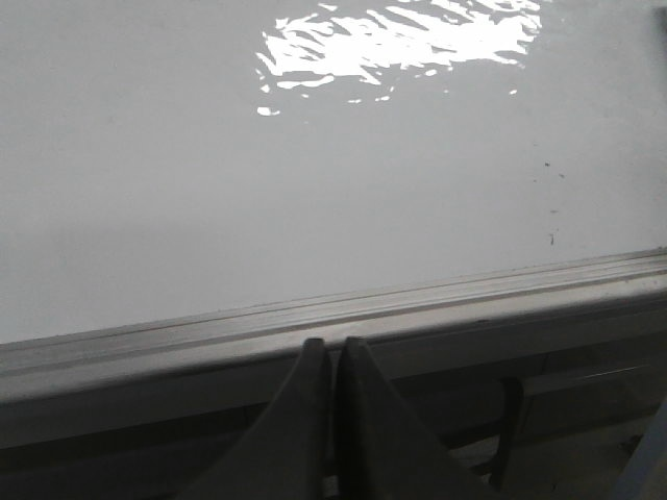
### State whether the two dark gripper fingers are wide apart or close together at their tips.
Close together

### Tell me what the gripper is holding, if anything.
Nothing that can be seen

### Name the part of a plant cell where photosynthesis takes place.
The chloroplast

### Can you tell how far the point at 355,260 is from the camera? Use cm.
Approximately 20.6 cm.

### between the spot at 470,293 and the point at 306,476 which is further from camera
The spot at 470,293.

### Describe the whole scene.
A pale, glossy flat surface with a ridged metallic-looking edge fills most of the view, with a bright patch of reflected light near the top and a few small dark specks on the right. Below the edge it is dark, and two dark gripper fingers point up from the bottom of the photo.

